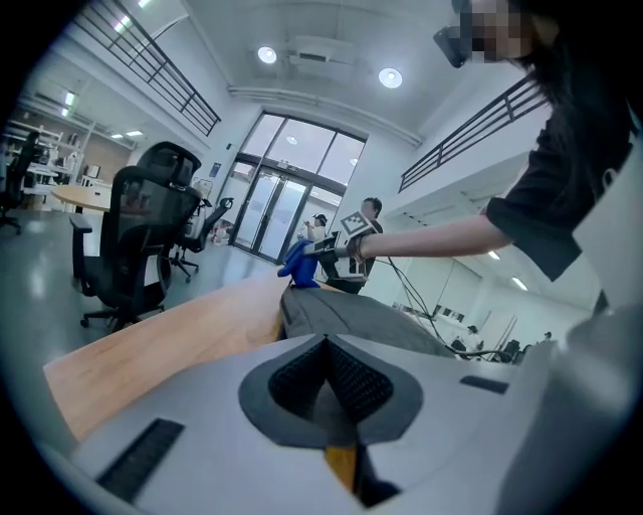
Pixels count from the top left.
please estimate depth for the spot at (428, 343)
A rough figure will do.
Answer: 21 centimeters
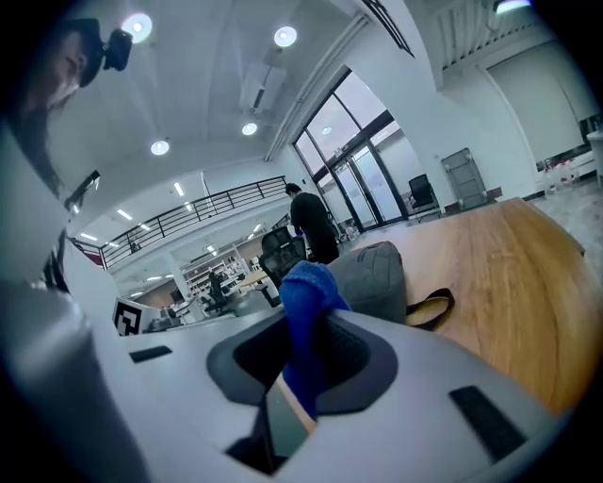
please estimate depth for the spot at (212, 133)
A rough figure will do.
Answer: 393 centimeters
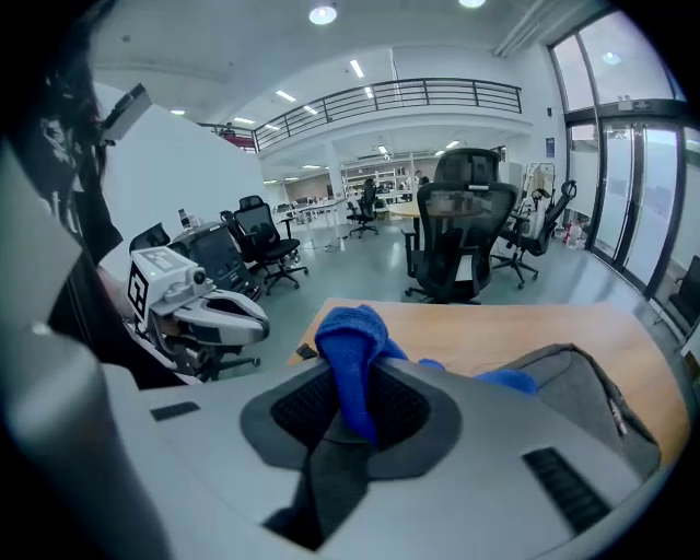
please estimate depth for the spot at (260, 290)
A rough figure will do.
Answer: 223 centimeters
